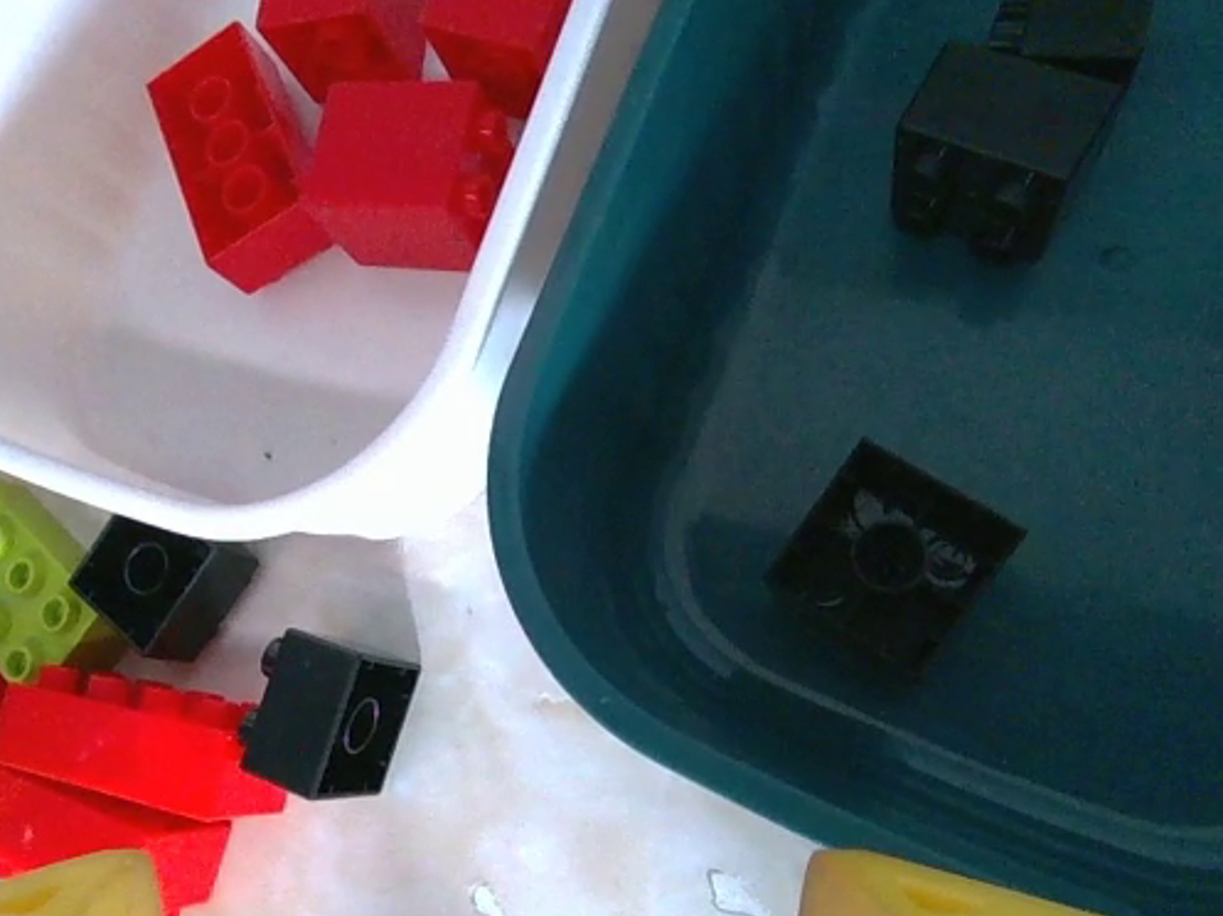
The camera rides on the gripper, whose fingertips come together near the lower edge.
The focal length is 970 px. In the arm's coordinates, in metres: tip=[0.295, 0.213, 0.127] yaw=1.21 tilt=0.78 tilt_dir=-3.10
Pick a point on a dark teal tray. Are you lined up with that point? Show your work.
Dark teal tray: pixel (739, 321)
Spot straight below the gripper: (686, 838)
Error right in the picture ~ 0.019 m
Error up in the picture ~ 0.108 m
Picture right, in the arm's axes = (cos(yaw), sin(yaw)) = (cos(1.21), sin(1.21)) = (0.353, 0.936)
Picture up, in the arm's axes = (-sin(yaw), cos(yaw)) = (-0.936, 0.353)
Move = error right * picture right + error up * picture up = 0.019 * (0.353, 0.936) + 0.108 * (-0.936, 0.353) = (-0.094, 0.056) m
New position = tip + move = (0.295, 0.213) + (-0.094, 0.056) = (0.201, 0.269) m
Length of the move = sqrt((-0.094)**2 + 0.056**2) = 0.109 m
Lined up (within 0.02 m)? 0.109 >= 0.02, so no
